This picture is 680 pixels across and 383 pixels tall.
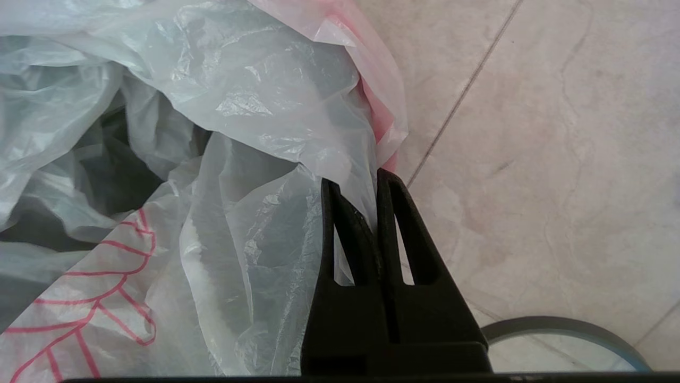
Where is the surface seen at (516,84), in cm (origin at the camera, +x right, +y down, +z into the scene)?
(15.3, -9.5, 30.0)

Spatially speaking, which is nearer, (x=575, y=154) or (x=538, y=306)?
(x=575, y=154)

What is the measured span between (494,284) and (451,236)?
0.073 m

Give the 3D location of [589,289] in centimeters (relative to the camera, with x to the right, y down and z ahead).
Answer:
(25.7, 10.0, 35.3)

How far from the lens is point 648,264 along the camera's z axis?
33.2 cm

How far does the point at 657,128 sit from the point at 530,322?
223 millimetres

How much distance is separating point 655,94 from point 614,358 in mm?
278

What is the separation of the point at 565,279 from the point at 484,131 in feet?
0.594

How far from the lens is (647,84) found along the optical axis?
0.910ft

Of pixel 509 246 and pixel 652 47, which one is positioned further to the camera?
pixel 509 246

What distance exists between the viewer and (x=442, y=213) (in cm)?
35.8

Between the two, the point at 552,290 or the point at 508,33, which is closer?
the point at 508,33

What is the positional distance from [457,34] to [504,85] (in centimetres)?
6.1

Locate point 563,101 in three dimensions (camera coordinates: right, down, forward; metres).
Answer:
(0.192, -0.079, 0.296)

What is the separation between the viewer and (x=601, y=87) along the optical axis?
0.939ft

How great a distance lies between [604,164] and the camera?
308mm

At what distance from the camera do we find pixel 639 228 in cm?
32.2

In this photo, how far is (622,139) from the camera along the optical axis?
0.297 meters

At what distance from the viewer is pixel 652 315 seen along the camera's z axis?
0.348 metres

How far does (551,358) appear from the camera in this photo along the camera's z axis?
385 millimetres

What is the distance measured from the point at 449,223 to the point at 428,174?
0.193 ft
